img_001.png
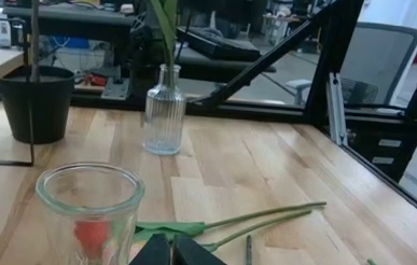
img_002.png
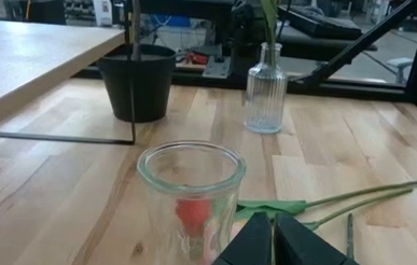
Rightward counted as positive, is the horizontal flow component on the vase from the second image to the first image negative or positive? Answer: negative
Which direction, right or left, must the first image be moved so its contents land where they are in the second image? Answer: right
